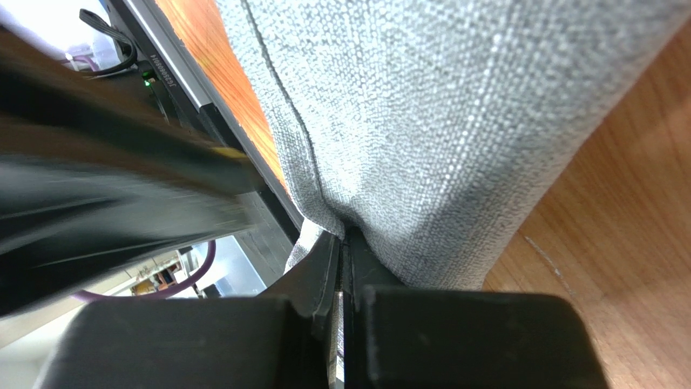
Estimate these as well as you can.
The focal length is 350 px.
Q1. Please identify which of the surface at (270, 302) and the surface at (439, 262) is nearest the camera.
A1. That's the surface at (270, 302).

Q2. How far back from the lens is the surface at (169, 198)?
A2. 99 millimeters.

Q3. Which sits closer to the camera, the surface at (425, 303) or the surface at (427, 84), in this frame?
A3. The surface at (425, 303), I think.

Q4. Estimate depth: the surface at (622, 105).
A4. The surface at (622, 105) sits about 64 millimeters away.

